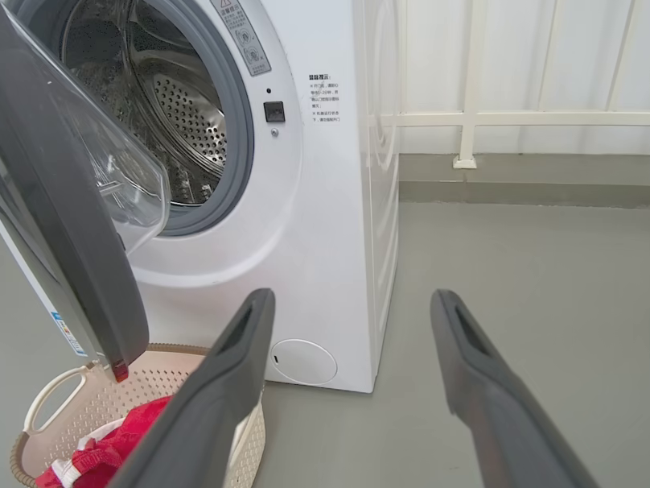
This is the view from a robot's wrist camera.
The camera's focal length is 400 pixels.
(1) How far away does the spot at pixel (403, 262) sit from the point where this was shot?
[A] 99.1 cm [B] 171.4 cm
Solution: [A] 99.1 cm
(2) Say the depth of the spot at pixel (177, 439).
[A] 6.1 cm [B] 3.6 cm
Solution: [A] 6.1 cm
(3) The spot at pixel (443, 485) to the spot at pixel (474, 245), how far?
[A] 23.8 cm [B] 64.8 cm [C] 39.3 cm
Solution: [B] 64.8 cm
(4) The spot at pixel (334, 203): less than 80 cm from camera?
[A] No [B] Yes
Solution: [B] Yes
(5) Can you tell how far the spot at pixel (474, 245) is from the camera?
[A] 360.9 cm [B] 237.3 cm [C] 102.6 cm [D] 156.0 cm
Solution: [C] 102.6 cm
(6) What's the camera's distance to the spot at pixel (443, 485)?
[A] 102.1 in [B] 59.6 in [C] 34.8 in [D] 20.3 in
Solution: [D] 20.3 in
